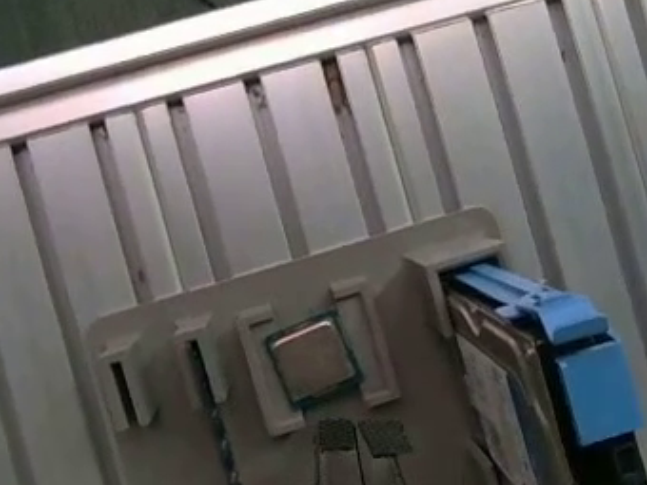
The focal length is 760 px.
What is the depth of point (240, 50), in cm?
38.0
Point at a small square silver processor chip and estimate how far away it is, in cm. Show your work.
Position in the image: (314, 362)
Opposite edges: (298, 326), (329, 394)
Span in pixels = √((329 - 298)² + (394 - 326)²) = 75 px
Real span ≈ 3.5 cm
Depth = focal length · real span / span in pixels = 760 · 3.5 / 75 = 35.5 cm
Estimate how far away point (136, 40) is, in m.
0.377
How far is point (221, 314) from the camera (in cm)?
36.6
